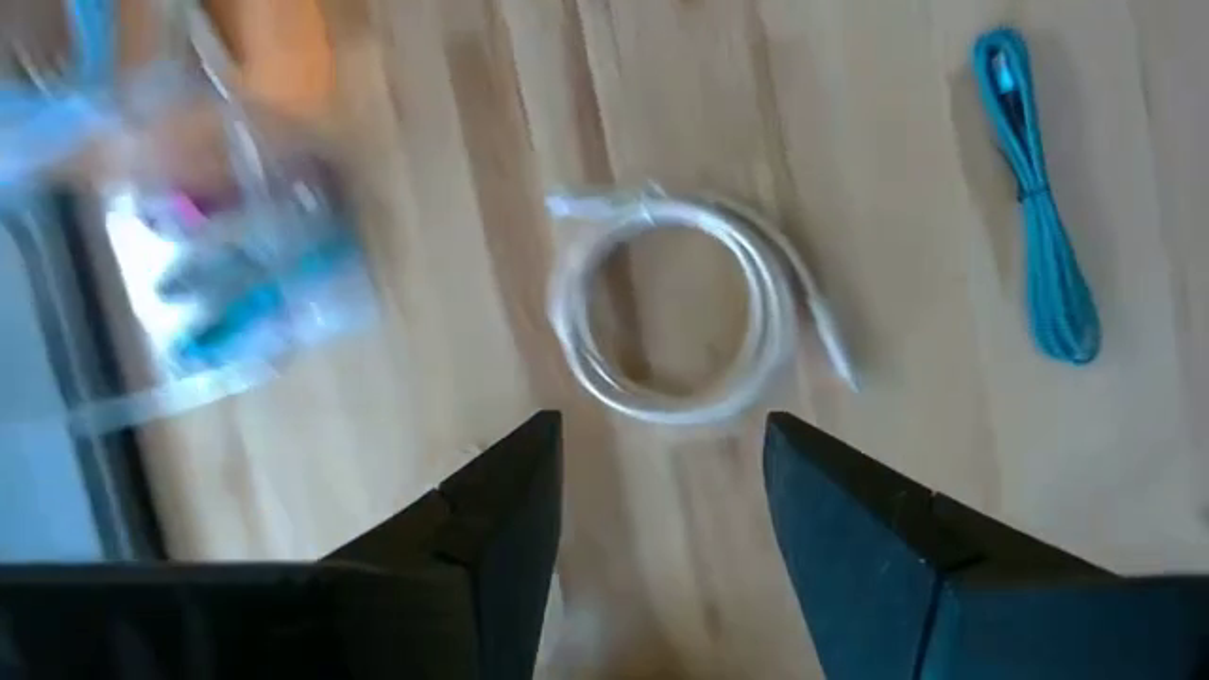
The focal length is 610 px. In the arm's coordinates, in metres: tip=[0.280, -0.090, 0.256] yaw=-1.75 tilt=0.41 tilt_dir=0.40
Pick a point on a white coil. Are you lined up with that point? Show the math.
White coil: pixel (779, 280)
Going straight down, the gripper lands at: (728, 375)
Gap right in the picture: about 0.028 m
Gap up in the picture: about 0.054 m
Picture right, in the arm's axes = (cos(yaw), sin(yaw)) = (cos(-1.75), sin(-1.75)) = (-0.178, -0.984)
Picture up, in the arm's axes = (-sin(yaw), cos(yaw)) = (0.984, -0.178)
Move = gap right * picture right + gap up * picture up = 0.028 * (-0.178, -0.984) + 0.054 * (0.984, -0.178) = (0.048, -0.037) m
Target = tip + move = (0.280, -0.090) + (0.048, -0.037) = (0.328, -0.127) m
Distance to move = sqrt(0.048^2 + (-0.037)^2) = 0.061 m
Lined up (within 0.02 m)? 0.061 >= 0.02, so no
